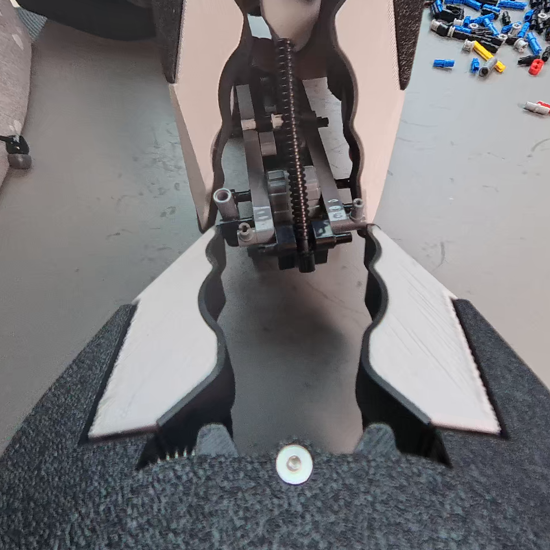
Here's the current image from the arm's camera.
Could you estimate how far pixel [169, 336] is from the camera?
Options: 27 mm | 83 mm | 16 mm | 47 mm
=> 83 mm
Distance between pixel [303, 76] and pixel [406, 281] please
Options: 147 mm | 294 mm | 588 mm
=> 147 mm
So how far away from us is pixel [389, 121] in this picture?
Options: 130 mm | 69 mm | 36 mm | 19 mm
=> 130 mm
Estimate how far from the lens pixel [76, 34] is.
Options: 291 mm | 168 mm | 56 mm | 97 mm
=> 291 mm
Need depth of pixel [226, 132] from the camera.
Options: 35 mm | 142 mm | 71 mm
=> 142 mm
how far apart pixel [389, 121] and pixel [169, 336]
Options: 192 mm | 121 mm
=> 121 mm
What's the 3D distance pixel [245, 443] to pixel [226, 132]?
Options: 142 mm | 310 mm
=> 142 mm
Tell me the distance between the camera and pixel [245, 443].
Options: 328 mm | 70 mm | 152 mm
=> 152 mm
